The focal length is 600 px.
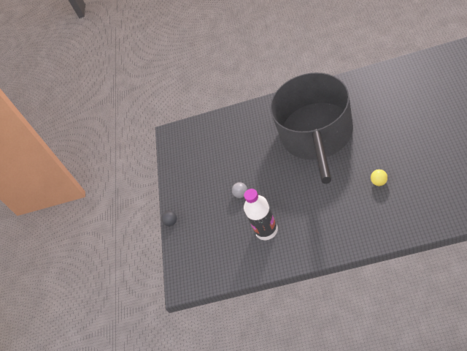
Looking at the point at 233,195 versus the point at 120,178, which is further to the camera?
the point at 120,178

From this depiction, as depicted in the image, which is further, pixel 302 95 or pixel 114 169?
pixel 114 169

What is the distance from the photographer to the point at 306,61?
3.03m

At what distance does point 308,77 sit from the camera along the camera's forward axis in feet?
5.16

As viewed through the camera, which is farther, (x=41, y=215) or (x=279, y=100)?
(x=41, y=215)

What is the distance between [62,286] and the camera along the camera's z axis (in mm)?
2630

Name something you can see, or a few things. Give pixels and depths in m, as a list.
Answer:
- ball (238, 189): 1.505 m

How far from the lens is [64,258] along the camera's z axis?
271.7cm

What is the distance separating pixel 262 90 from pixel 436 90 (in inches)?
58.96

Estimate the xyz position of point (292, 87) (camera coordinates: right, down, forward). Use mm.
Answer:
(156, -233, 1588)

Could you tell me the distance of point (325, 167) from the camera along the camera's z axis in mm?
1345

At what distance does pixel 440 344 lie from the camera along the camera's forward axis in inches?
80.98

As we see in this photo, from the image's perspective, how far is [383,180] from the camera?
1.42 meters

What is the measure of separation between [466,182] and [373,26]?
1840mm

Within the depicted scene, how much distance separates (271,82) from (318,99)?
140.2 centimetres

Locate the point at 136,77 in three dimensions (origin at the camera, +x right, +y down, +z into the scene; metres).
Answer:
(-0.536, -0.540, 3.317)

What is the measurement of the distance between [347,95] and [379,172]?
0.715 ft

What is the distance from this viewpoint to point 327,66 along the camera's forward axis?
296.8 centimetres
